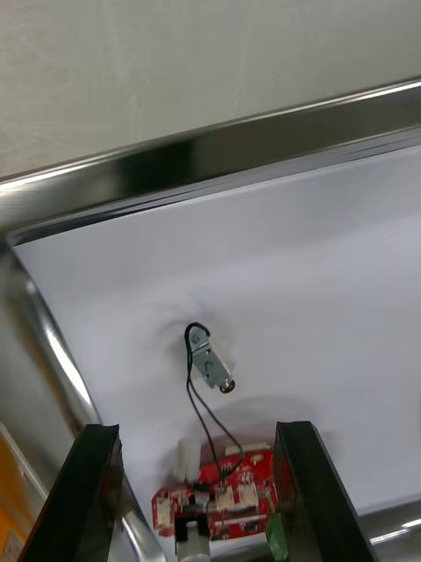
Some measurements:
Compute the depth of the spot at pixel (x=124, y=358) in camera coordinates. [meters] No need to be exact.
Somewhere near 0.14 meters.

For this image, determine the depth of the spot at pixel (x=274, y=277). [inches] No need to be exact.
Estimated at 5 inches.

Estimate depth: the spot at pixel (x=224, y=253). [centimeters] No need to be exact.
Approximately 12 centimeters.

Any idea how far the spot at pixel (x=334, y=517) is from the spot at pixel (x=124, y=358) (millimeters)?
My estimate is 90 millimeters.

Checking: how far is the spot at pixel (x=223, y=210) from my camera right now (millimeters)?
Close to 118 millimeters.

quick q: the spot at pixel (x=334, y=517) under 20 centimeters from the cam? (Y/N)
Y.

